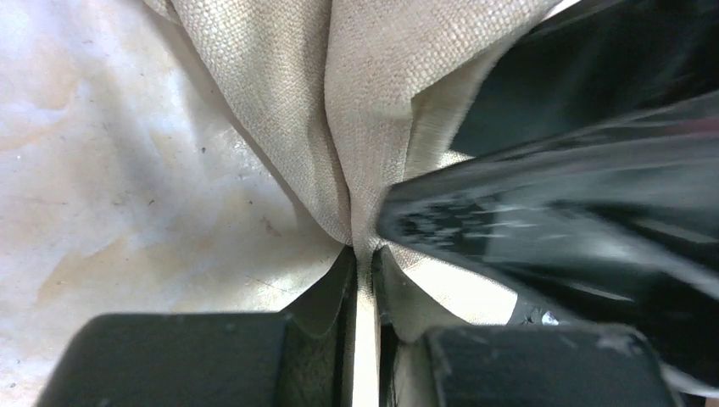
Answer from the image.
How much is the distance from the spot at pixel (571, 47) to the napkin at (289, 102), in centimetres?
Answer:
About 7.3 cm apart.
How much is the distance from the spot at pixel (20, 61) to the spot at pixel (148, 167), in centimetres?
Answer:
About 3.0 cm apart.
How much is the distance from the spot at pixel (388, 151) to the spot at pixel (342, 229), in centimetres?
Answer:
About 4.1 cm apart.
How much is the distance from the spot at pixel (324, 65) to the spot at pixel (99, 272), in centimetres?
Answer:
About 8.0 cm apart.
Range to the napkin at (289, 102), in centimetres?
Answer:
The depth is 10.2 cm.
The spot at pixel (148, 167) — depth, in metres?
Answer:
Around 0.089 m.
